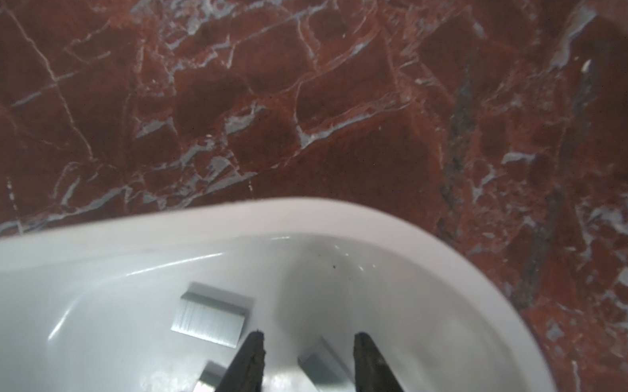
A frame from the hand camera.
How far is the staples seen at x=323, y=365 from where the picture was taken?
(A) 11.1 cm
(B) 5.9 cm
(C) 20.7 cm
A
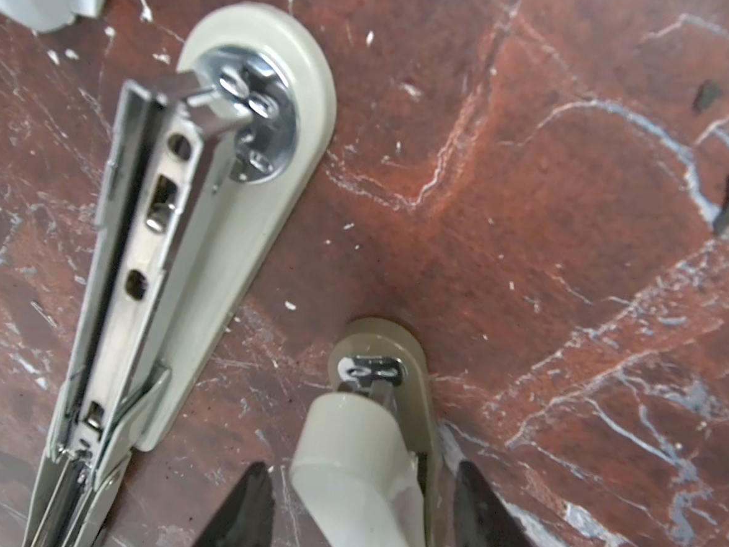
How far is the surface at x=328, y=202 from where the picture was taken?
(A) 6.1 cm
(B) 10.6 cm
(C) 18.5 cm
B
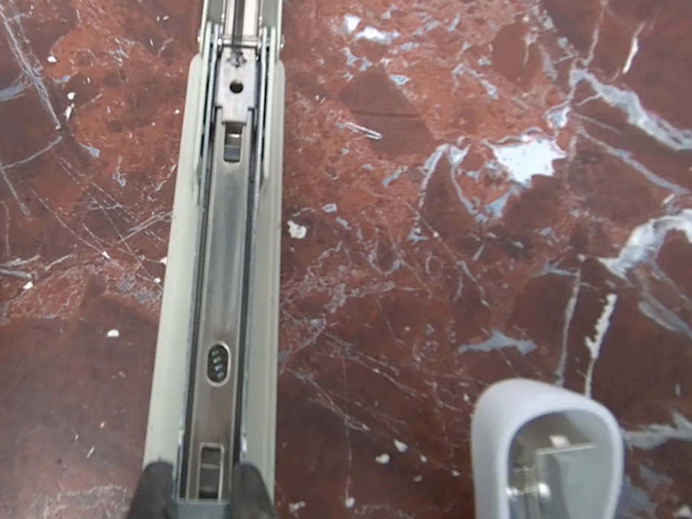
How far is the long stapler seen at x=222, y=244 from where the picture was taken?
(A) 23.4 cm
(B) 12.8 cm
B
